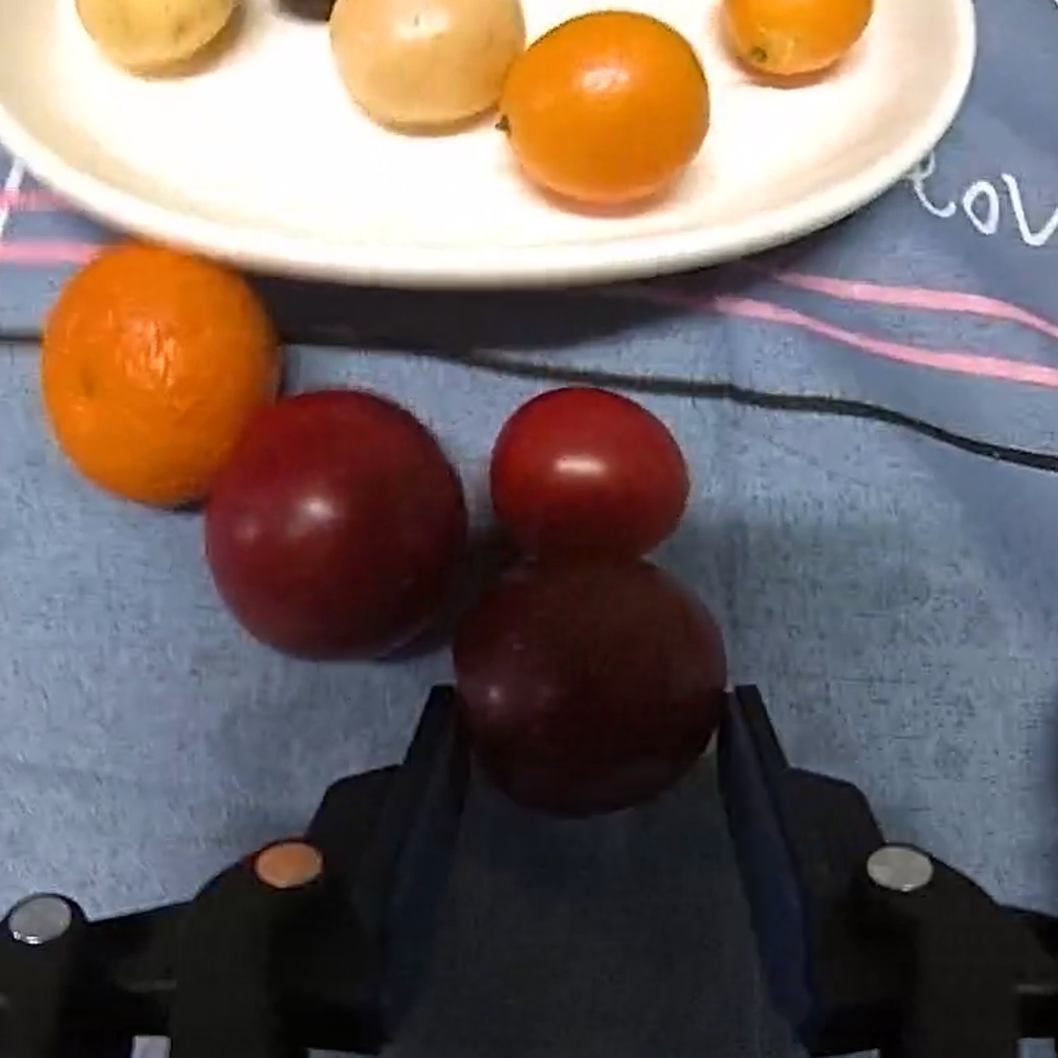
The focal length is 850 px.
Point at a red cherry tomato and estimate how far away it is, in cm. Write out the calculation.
Pixel: (586, 477)
Endpoints: (490, 469), (687, 472)
Apparent span = sqrt((687 - 490)**2 + (472 - 469)**2) = 197 px
Actual span ~ 3.2 cm
Distance = focal length * actual span / apparent span = 850 * 3.2 / 197 = 13.8 cm
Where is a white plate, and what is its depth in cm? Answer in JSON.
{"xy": [248, 159], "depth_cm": 15.7}
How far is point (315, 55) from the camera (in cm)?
17.0
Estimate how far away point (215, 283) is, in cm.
12.2
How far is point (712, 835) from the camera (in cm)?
13.5
